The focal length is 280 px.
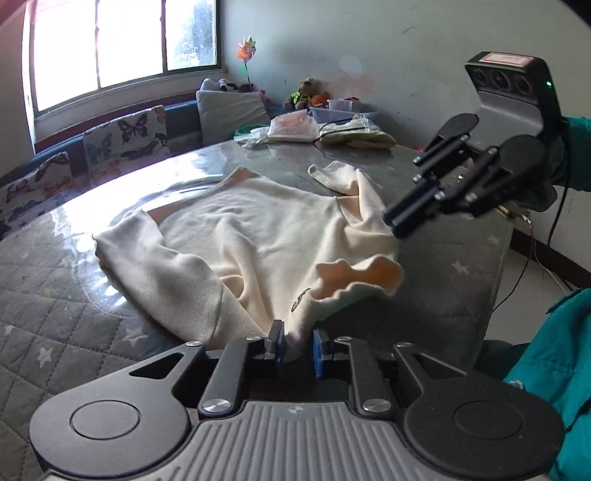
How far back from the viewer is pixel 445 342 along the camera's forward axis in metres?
0.19

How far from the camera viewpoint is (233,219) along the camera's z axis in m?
0.33

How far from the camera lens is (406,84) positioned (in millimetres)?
1418

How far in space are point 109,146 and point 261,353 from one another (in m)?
1.85

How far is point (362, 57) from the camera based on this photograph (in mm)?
1505

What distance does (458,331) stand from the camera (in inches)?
7.75

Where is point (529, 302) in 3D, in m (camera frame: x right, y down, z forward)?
(1.314, 0.239, 1.143)

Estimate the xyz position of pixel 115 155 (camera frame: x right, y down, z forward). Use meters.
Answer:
(-1.154, -0.656, 1.359)

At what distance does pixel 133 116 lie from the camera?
1.38 metres

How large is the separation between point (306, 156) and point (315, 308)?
46.6cm

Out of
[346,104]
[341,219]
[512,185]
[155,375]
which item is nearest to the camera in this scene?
[155,375]

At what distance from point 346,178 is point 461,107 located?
1.47 m

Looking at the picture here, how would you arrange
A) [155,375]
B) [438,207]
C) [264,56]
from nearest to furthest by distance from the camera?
[155,375] < [438,207] < [264,56]

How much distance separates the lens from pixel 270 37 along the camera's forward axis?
1858 millimetres

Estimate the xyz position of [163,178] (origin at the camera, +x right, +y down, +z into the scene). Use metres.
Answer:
(-0.264, -0.160, 0.475)

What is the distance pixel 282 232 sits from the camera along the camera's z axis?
12.20 inches

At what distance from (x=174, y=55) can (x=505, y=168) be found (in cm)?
309.1

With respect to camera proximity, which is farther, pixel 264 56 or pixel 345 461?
pixel 264 56

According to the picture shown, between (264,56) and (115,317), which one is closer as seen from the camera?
(115,317)

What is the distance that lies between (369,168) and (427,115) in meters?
1.37

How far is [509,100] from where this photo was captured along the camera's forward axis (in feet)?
0.50

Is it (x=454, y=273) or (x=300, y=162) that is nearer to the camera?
(x=454, y=273)

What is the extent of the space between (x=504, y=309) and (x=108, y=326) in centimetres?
156.7
